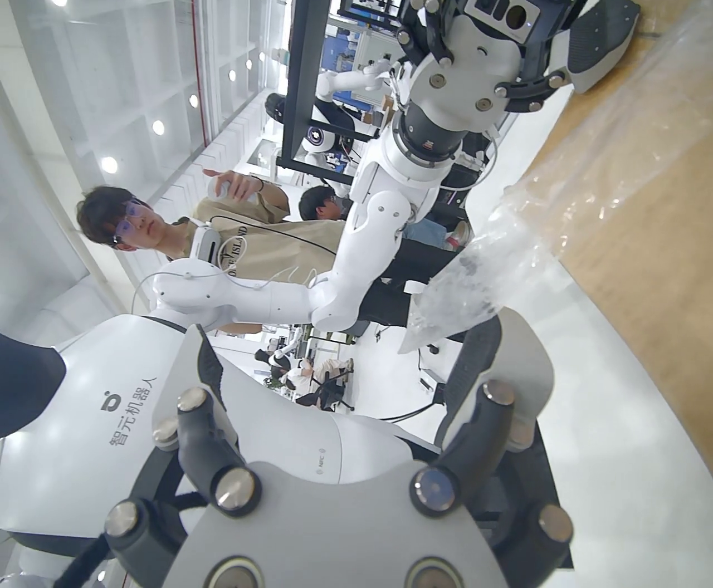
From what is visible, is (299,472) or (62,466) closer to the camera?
(62,466)

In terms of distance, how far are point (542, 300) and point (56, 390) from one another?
1.997 feet

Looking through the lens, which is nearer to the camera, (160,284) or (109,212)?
(160,284)

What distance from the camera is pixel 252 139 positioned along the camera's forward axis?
4611mm

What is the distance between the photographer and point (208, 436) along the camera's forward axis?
0.070 meters

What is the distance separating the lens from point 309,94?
0.666m

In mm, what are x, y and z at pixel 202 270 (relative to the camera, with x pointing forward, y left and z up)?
(465, 251, 41)

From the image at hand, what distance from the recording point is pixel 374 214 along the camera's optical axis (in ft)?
1.075

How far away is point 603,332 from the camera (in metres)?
0.266

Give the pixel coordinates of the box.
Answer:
(641,194)

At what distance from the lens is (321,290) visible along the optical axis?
1.640ft

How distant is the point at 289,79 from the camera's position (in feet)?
1.757

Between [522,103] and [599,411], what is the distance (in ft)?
0.971

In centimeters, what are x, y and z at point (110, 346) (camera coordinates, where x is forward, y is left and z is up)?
(33.1, 30.0, -6.4)

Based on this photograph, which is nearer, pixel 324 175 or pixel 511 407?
pixel 511 407

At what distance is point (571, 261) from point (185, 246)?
37.87 inches

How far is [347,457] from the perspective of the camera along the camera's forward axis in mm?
445

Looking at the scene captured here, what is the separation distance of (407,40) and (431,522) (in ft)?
0.781
